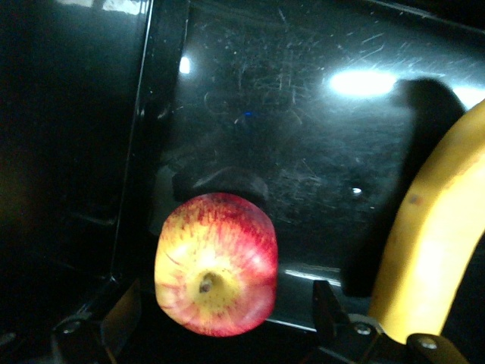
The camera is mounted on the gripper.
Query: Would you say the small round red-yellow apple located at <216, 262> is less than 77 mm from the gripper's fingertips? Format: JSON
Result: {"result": true}
